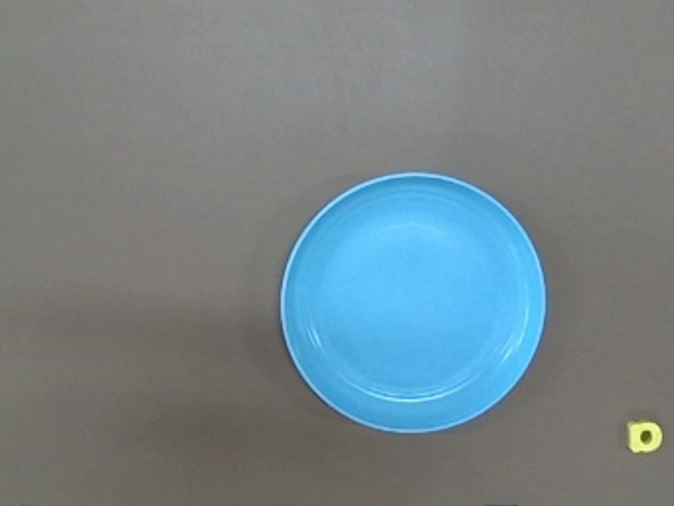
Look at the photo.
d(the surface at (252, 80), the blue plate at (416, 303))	21.1 cm
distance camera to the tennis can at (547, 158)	not in view
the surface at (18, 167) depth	56.9 cm
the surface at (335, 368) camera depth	59.3 cm
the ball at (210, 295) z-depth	not in view
